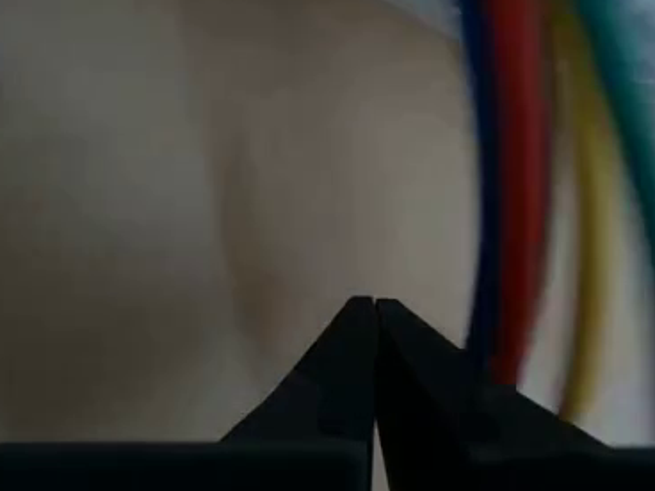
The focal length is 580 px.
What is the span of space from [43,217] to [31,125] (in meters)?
0.01

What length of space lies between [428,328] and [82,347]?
57 mm

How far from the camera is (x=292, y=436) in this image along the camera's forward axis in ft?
0.20

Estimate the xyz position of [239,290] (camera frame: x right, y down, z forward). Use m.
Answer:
(-0.017, 0.009, 0.111)

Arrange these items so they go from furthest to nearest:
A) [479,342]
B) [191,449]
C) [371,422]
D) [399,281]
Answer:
[399,281] > [479,342] > [371,422] > [191,449]

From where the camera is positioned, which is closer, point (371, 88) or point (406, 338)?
point (406, 338)

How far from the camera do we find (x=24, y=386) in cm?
9.4

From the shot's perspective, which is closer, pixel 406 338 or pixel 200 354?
pixel 406 338

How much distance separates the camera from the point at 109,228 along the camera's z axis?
9.8cm

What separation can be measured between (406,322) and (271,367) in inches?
1.46

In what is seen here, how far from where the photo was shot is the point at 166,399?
10.6 centimetres

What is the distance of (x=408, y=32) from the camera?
0.409 ft

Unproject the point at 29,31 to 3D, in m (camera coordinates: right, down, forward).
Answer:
(-0.046, -0.033, 0.088)

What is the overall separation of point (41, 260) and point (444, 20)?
9.7 cm

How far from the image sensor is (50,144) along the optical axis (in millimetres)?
91

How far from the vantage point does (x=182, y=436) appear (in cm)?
10.9

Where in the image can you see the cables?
(529,132)

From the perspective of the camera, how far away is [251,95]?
0.11 metres
